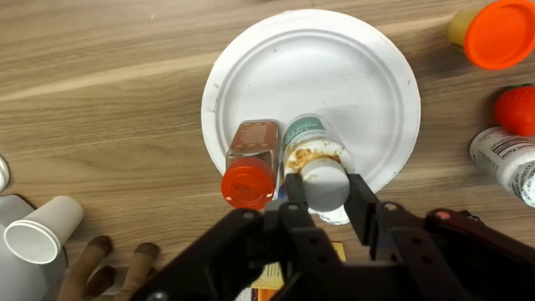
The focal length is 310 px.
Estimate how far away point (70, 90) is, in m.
0.336
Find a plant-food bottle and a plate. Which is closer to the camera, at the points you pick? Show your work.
Plant-food bottle: at (307, 138), depth ≈ 18.5 cm
Plate: at (309, 71), depth ≈ 30.5 cm
Compare the depths: 18.5 < 30.5
Closer to the camera: plant-food bottle
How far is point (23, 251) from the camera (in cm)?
36.7
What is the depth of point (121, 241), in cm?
43.1
